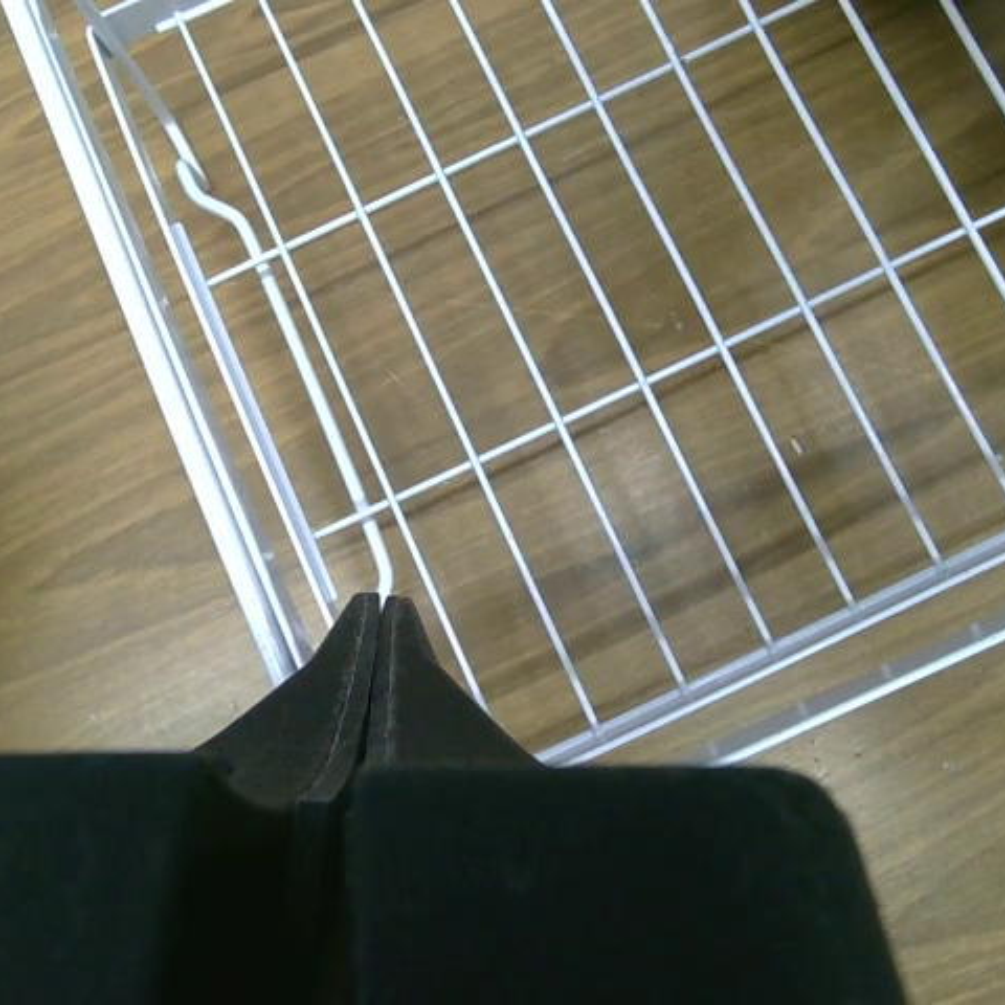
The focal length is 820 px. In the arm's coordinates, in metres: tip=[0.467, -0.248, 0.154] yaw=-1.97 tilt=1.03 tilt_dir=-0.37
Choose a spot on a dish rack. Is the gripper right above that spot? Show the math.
Dish rack: at (624, 549)
Spot straight below the gripper: (421, 625)
Gap right in the picture ≈ 0.069 m
Gap up in the picture ≈ 0.025 m
Picture right, in the arm's axes = (cos(yaw), sin(yaw)) = (cos(-1.97), sin(-1.97)) = (-0.389, -0.921)
Picture up, in the arm's axes = (-sin(yaw), cos(yaw)) = (0.921, -0.389)
Move = gap right * picture right + gap up * picture up = 0.069 * (-0.389, -0.921) + 0.025 * (0.921, -0.389) = (-0.004, -0.073) m
New position = tip + move = (0.467, -0.248) + (-0.004, -0.073) = (0.463, -0.321) m
Length of the move = sqrt((-0.004)^2 + (-0.073)^2) = 0.073 m
Lined up (within 0.02 m)? 0.073 >= 0.02, so no
